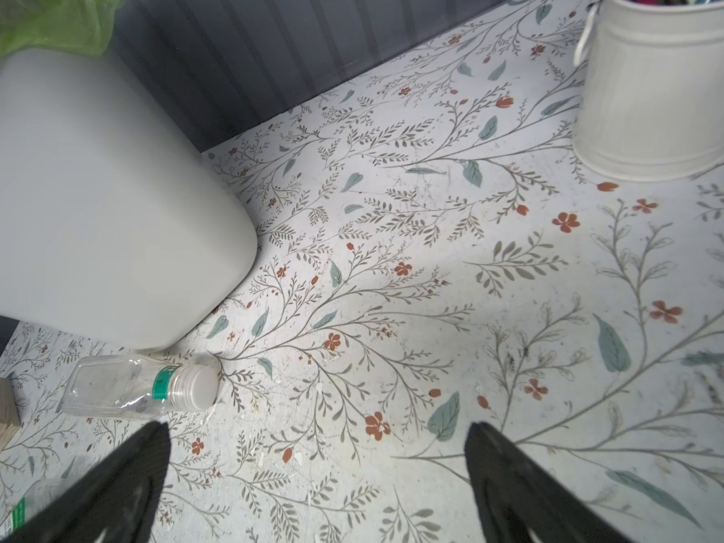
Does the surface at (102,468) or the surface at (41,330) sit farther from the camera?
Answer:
Probably the surface at (41,330).
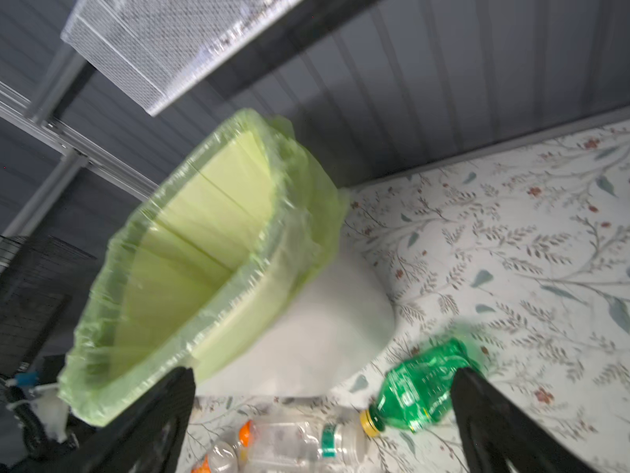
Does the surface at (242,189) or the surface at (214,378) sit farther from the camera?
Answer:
Probably the surface at (242,189).
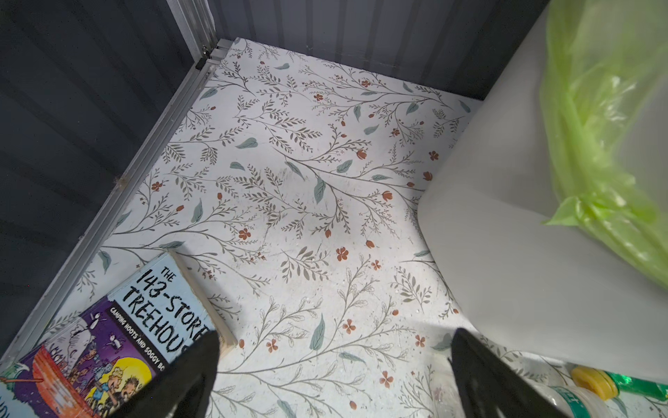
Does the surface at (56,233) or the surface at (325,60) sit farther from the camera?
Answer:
Probably the surface at (325,60).
